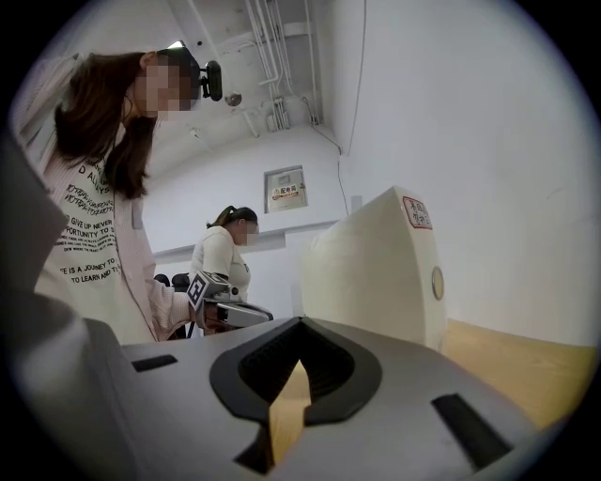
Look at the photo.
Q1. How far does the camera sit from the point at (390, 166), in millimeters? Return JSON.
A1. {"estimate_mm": 673}

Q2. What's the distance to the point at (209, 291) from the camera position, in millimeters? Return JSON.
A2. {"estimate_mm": 229}

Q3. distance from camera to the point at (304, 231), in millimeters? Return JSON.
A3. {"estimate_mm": 1362}

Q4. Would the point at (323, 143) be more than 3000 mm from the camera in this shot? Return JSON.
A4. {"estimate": false}

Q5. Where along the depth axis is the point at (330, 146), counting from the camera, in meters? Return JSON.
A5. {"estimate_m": 1.603}

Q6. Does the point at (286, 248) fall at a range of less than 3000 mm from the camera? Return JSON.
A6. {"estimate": true}

